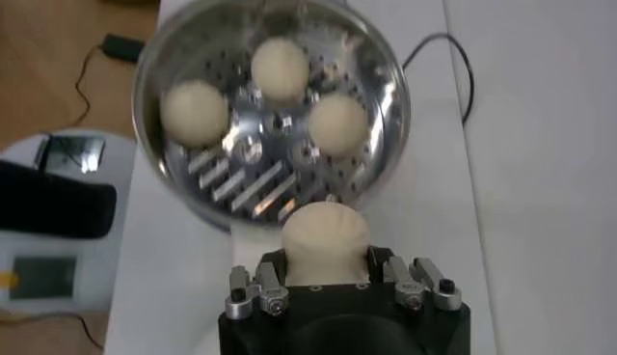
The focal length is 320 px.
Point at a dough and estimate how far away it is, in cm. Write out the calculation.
Location: (194, 110)
Opposite edges: (161, 113), (228, 113)
Size in the image = 228 - 161 = 67 px
Physical size: about 7.3 cm
Distance from the camera = focal length * physical size / size in the image = 320 * 7.3 / 67 = 34.9 cm
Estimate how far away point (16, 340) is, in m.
1.045
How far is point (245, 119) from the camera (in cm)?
40.4
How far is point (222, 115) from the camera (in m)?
0.374
